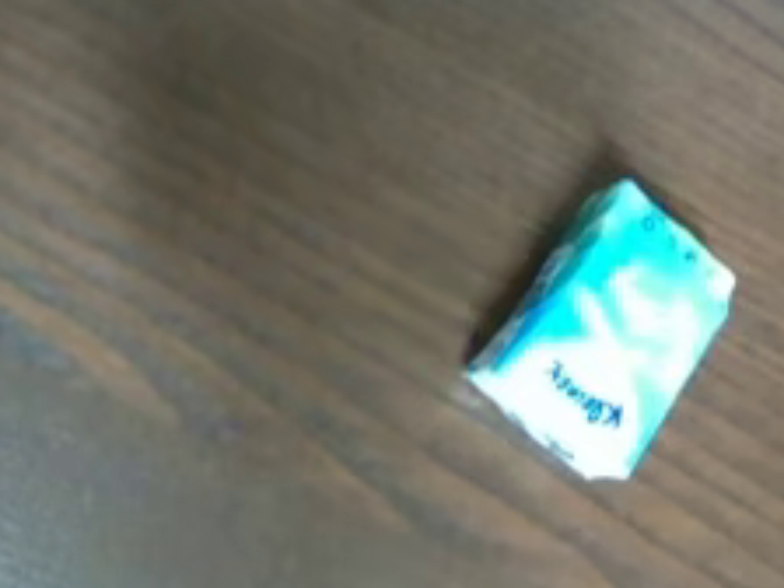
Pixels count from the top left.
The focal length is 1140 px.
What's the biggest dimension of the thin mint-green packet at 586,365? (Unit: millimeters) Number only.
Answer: 76
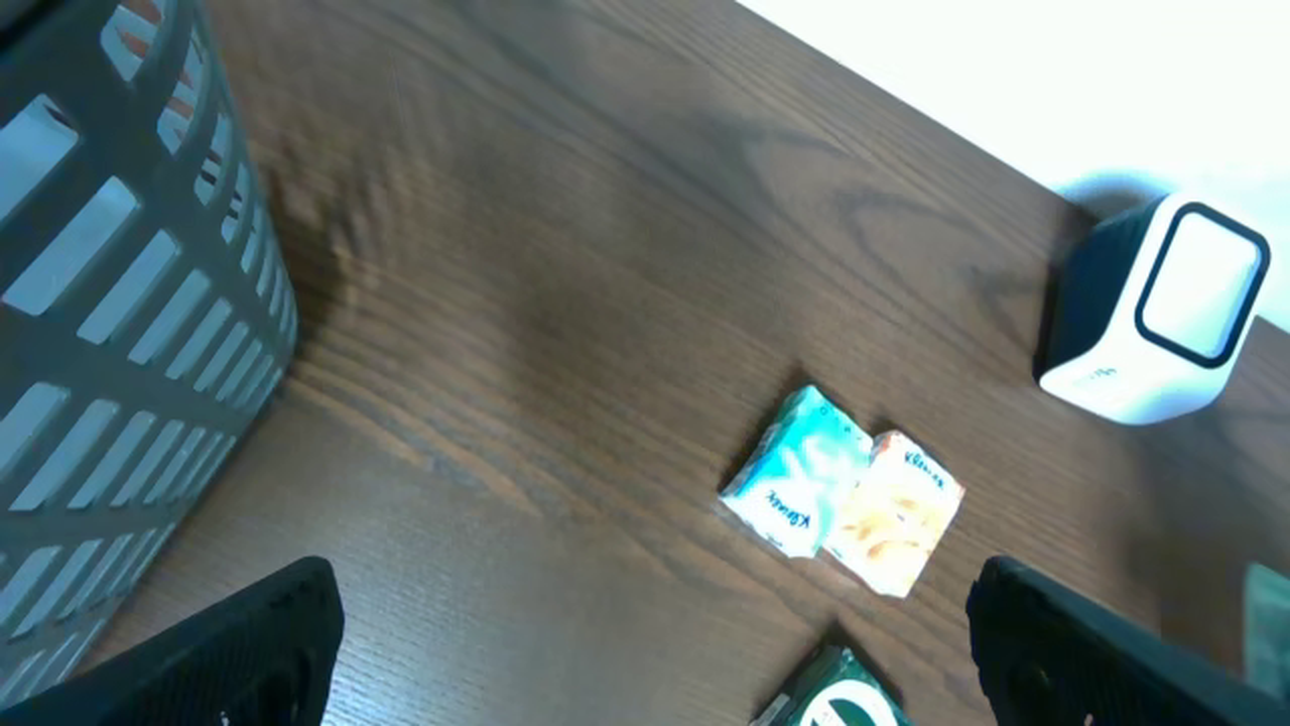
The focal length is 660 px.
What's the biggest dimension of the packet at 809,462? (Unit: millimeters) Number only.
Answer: 78
